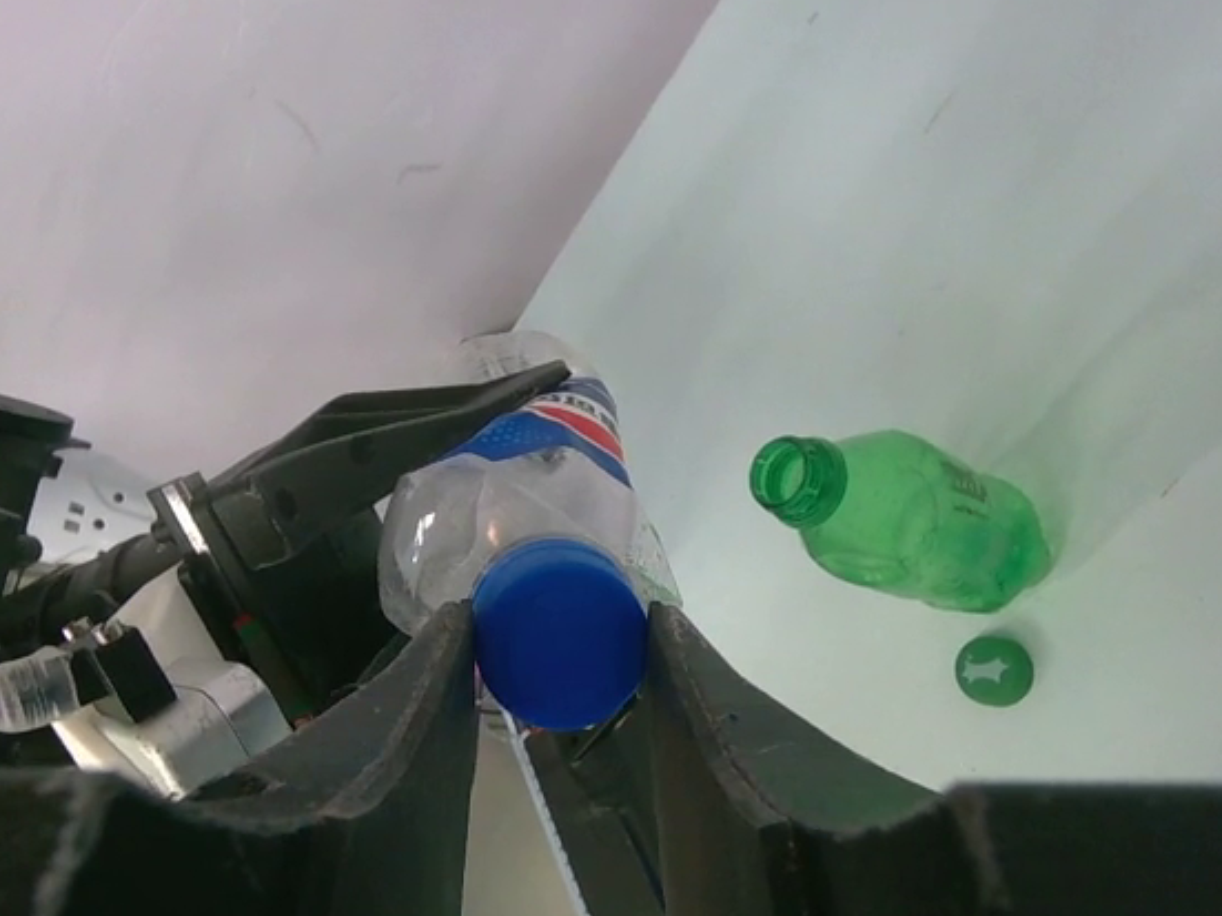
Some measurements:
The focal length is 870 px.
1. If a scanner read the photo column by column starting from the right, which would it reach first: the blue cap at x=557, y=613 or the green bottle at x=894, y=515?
the green bottle
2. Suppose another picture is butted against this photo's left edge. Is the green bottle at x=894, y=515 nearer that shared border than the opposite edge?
no
